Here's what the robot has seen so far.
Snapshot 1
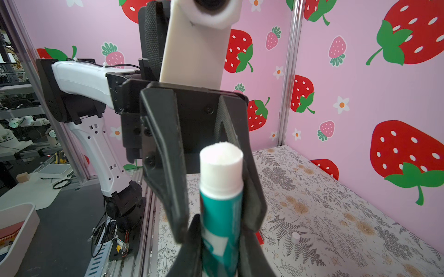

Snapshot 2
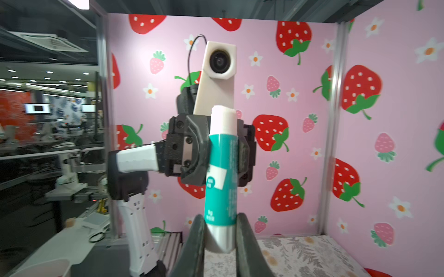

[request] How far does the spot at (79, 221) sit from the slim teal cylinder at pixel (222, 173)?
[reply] 1149 millimeters
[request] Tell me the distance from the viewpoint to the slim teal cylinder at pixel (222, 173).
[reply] 92 millimeters
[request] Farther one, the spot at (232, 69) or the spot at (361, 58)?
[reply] the spot at (361, 58)
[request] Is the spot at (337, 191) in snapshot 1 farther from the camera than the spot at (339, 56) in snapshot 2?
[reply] no
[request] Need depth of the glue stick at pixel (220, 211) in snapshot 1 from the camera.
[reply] 64 millimeters
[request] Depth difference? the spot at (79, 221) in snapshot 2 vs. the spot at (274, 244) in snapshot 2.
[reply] 114 millimeters
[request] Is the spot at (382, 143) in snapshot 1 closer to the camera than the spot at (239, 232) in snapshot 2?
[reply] no
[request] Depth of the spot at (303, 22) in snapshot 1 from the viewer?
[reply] 709 millimeters
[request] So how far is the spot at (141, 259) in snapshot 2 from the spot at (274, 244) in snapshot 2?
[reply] 583 millimeters
